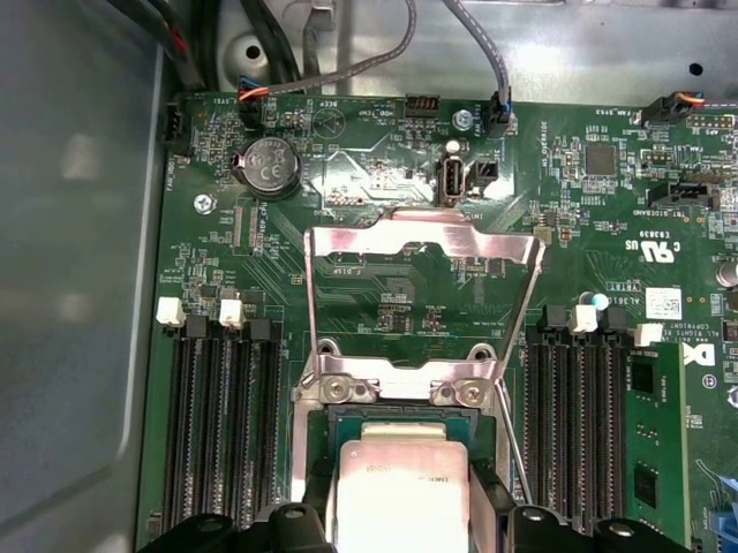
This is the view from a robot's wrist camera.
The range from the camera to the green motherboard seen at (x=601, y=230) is 0.168 m.
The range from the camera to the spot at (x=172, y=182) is 0.168 m.
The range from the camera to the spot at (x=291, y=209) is 0.168 m.
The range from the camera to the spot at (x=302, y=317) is 0.164 m.
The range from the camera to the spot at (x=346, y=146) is 0.170 m.
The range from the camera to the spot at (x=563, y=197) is 0.169 m.
